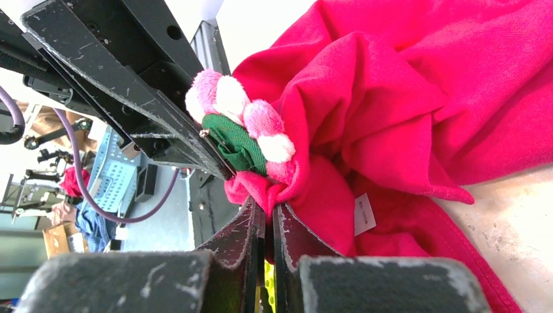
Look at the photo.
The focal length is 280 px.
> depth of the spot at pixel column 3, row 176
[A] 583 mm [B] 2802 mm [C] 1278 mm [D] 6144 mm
B
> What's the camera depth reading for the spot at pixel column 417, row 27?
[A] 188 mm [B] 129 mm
A
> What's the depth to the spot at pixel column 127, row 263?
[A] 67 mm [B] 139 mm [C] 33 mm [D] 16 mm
C
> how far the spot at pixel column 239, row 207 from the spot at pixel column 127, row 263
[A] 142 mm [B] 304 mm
B
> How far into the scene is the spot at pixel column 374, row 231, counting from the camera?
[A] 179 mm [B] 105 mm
A
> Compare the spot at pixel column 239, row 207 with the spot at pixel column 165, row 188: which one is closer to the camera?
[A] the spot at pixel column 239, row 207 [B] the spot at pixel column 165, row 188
A
